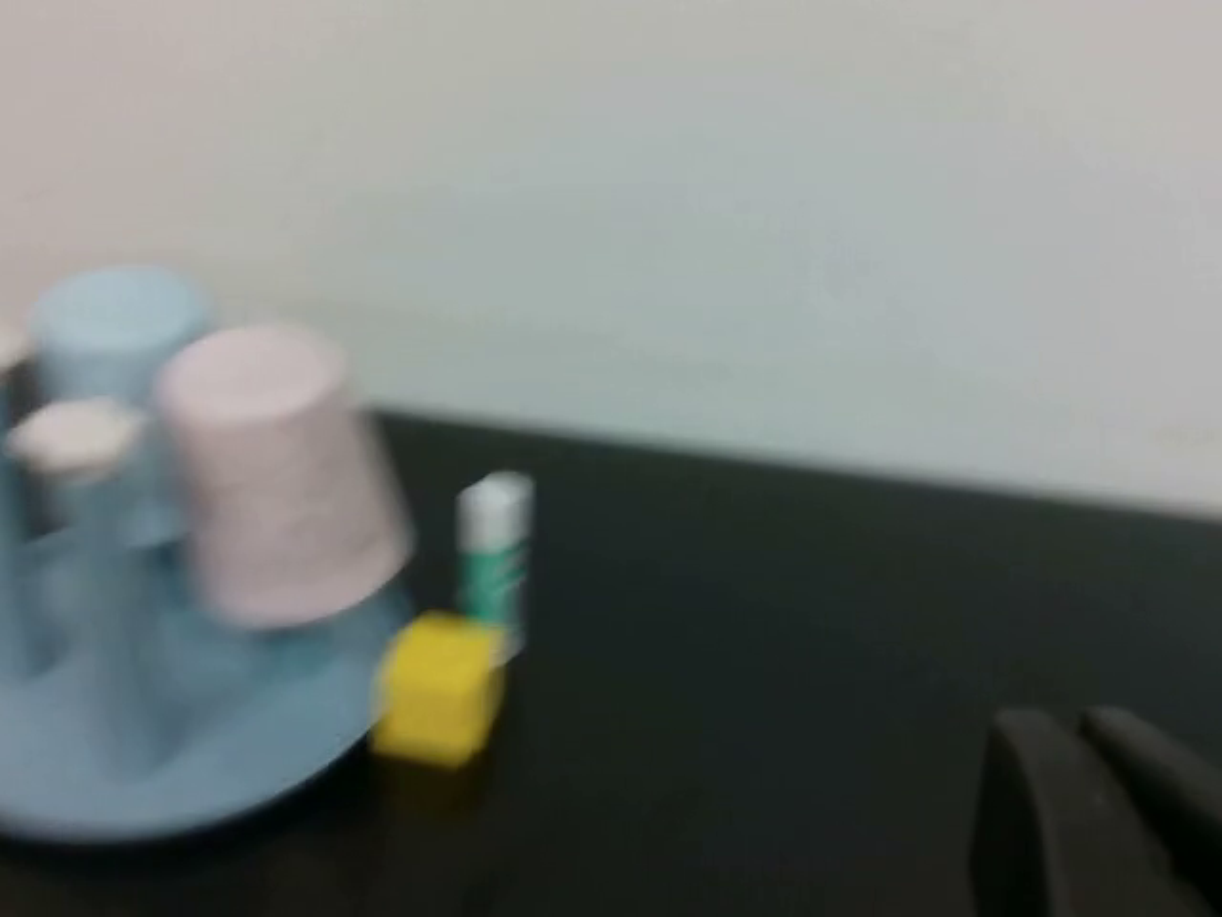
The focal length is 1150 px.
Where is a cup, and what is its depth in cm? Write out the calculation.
Pixel: (298, 516)
Edges: (229, 329), (324, 615)
Span in pixels = sqrt((324 - 229)^2 + (615 - 329)^2) = 301 px
Actual span ≈ 9.1 cm
Distance from the camera = focal length * actual span / span in pixels = 1150 * 9.1 / 301 = 34.8 cm
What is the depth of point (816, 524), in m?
0.542
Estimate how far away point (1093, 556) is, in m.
0.546
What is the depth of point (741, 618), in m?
0.477
